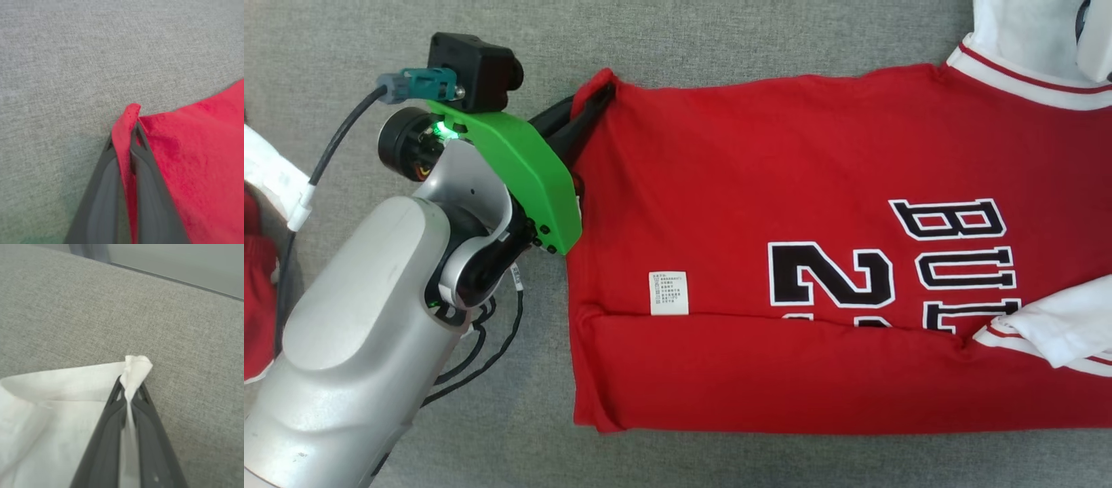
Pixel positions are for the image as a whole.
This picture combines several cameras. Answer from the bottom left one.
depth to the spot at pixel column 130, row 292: 14.3 centimetres.
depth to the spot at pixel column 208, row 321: 13.4 centimetres.
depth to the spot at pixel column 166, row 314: 13.5 centimetres.
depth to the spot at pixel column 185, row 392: 11.3 centimetres.
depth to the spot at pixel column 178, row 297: 14.1 centimetres.
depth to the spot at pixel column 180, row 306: 13.8 centimetres.
